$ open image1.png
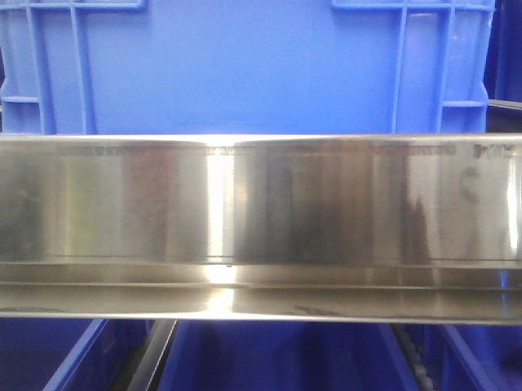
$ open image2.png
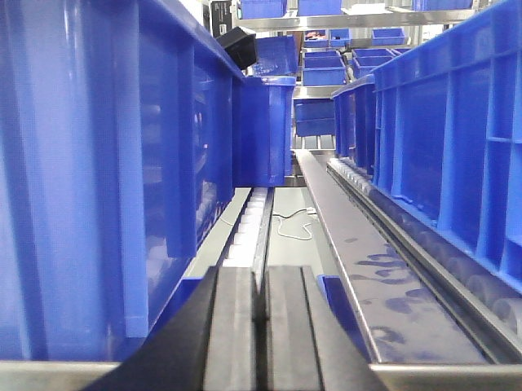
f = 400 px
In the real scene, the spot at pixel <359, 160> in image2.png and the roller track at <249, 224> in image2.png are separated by 0.227 m, point to point.
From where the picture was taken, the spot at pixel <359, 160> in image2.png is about 0.615 m away.
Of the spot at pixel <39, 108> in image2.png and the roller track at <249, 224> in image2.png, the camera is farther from the roller track at <249, 224> in image2.png.
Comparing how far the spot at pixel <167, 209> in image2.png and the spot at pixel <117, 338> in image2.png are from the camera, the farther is the spot at pixel <167, 209> in image2.png.
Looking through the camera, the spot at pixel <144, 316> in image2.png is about 0.198 m away.
